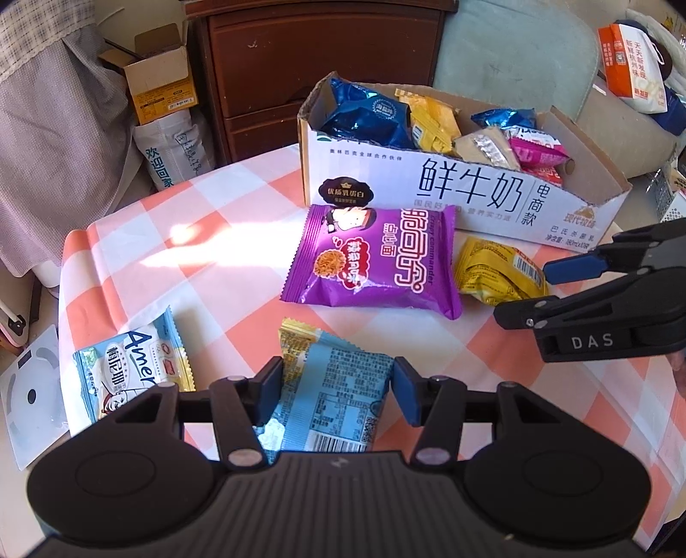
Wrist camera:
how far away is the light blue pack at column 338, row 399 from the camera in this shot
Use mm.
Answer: 136 millimetres
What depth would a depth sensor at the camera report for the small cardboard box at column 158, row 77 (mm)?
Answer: 413 millimetres
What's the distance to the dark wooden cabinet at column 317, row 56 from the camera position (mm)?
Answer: 429 millimetres
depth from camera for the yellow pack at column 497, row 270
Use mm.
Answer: 188 millimetres
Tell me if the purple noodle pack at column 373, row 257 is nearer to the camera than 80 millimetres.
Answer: no
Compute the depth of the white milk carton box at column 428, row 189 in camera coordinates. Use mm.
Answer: 223 millimetres
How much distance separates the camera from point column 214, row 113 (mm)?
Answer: 463 millimetres
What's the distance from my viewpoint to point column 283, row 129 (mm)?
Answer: 521 millimetres
